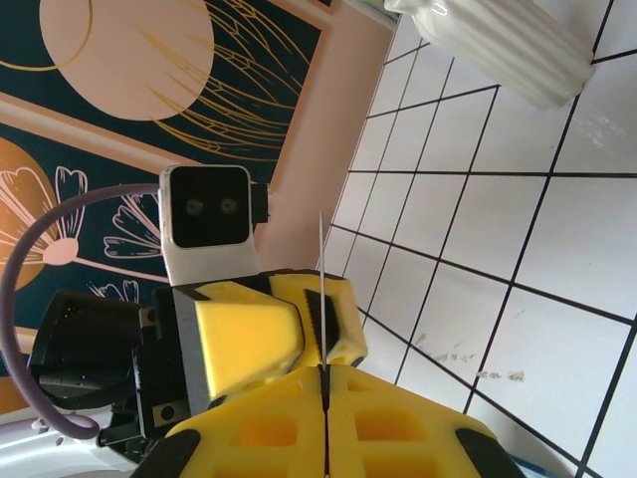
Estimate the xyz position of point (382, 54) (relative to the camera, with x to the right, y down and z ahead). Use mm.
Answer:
(127, -372, 769)

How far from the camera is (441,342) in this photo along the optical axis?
1.306 ft

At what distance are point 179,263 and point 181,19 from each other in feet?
1.99

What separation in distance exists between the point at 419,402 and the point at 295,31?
761 millimetres

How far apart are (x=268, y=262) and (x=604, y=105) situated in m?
0.57

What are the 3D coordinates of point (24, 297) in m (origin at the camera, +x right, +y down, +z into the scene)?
(-0.465, 0.085, 0.616)

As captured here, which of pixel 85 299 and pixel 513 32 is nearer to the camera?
pixel 85 299

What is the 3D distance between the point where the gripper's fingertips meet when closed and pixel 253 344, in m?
0.04

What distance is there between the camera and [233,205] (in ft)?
0.69

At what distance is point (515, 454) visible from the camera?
0.30 meters

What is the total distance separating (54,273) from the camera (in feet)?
2.05

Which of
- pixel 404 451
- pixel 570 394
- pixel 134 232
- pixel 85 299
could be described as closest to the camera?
pixel 404 451

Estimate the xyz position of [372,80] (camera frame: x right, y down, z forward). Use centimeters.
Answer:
(10.3, -30.7, 73.8)

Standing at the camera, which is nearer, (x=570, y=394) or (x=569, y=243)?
(x=570, y=394)

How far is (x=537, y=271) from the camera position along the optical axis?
1.063 ft

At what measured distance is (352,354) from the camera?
0.15 meters

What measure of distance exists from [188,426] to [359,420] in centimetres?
2.9

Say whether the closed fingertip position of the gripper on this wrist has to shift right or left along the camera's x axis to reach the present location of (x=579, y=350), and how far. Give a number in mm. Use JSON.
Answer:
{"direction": "right", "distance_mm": 185}

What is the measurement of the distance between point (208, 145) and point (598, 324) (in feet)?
2.01

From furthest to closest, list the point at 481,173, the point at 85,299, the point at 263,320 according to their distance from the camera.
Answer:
1. the point at 481,173
2. the point at 85,299
3. the point at 263,320

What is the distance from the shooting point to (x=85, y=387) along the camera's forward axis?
0.768ft

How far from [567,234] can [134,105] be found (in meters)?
0.64

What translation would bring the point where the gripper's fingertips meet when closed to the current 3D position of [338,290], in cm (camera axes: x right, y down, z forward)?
(0.6, -1.6, 6.0)

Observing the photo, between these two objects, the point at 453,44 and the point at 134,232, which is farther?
the point at 134,232

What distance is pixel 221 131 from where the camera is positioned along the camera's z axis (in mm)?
692

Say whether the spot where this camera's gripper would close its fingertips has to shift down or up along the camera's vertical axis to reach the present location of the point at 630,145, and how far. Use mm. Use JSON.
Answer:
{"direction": "up", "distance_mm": 106}

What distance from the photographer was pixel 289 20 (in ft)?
2.30
